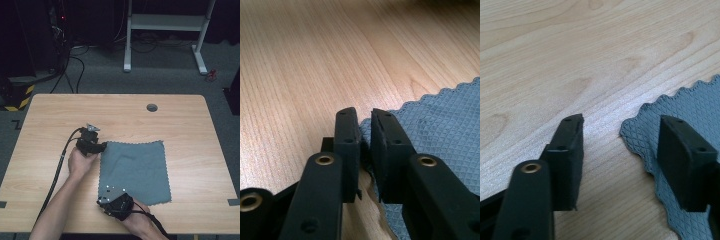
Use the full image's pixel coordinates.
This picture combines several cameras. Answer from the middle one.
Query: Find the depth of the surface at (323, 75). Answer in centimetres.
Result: Roughly 13.1 centimetres
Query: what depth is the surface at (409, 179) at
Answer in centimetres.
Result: Roughly 6.7 centimetres
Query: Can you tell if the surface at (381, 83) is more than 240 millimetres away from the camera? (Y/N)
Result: N
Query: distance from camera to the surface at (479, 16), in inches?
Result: Roughly 7.1 inches
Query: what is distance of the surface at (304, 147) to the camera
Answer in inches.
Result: Roughly 4.3 inches
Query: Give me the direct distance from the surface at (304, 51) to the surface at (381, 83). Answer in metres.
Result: Roughly 0.054 metres
